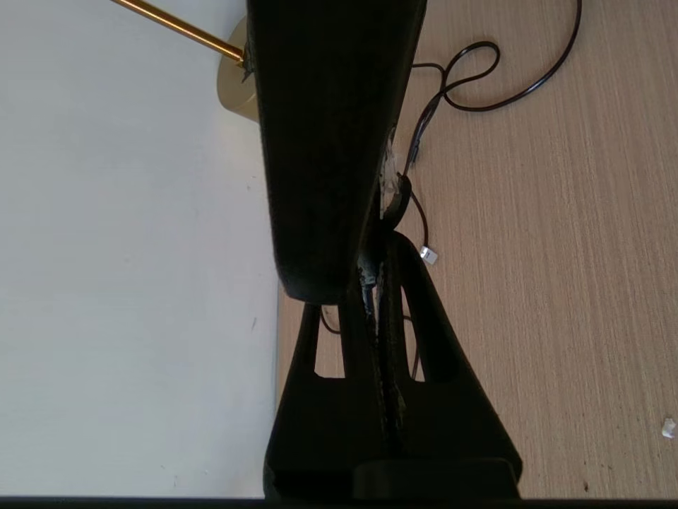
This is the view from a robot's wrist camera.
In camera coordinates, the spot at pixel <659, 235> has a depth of 29.9 centimeters.
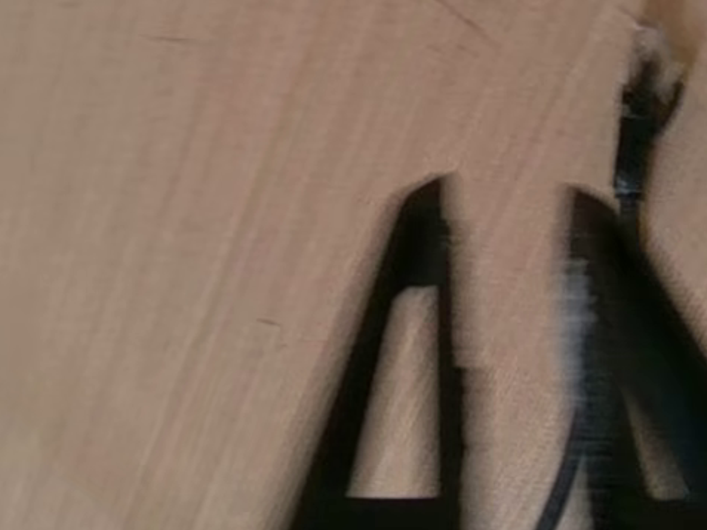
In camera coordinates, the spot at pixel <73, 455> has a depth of 35.7 centimeters.
